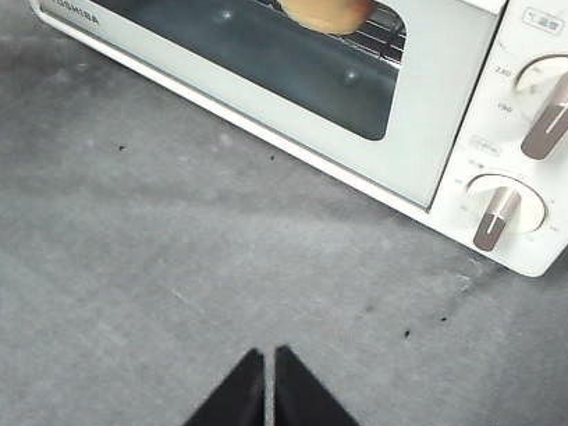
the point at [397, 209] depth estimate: 14.0 in
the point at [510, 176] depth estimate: 11.1 in
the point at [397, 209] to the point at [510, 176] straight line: 3.3 in
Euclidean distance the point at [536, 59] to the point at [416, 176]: 4.2 in
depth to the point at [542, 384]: 13.1 in
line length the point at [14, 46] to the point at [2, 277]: 7.3 in
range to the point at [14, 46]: 17.9 in
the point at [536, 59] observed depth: 9.0 in
